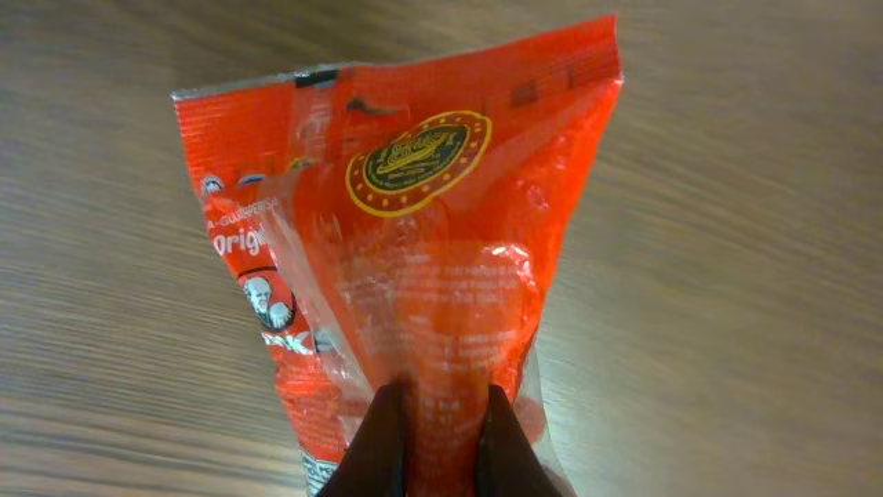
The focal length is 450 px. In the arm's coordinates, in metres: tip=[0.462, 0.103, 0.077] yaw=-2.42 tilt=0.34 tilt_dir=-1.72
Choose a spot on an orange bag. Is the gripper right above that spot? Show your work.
Orange bag: at (418, 159)
Where the gripper would land: (383, 296)
Error right in the image: about -0.003 m
Error up in the image: about 0.052 m
Image right, in the arm's axes = (cos(yaw), sin(yaw)) = (cos(-2.42), sin(-2.42)) = (-0.751, -0.661)
Image up, in the arm's axes = (-sin(yaw), cos(yaw)) = (0.661, -0.751)
Move = error right * image right + error up * image up = -0.003 * (-0.751, -0.661) + 0.052 * (0.661, -0.751) = (0.037, -0.037) m
Goal = tip + move = (0.462, 0.103) + (0.037, -0.037) = (0.499, 0.066) m
Length of the move = sqrt(0.037^2 + (-0.037)^2) = 0.052 m
Lined up (within 0.02 m)? 0.052 >= 0.02, so no
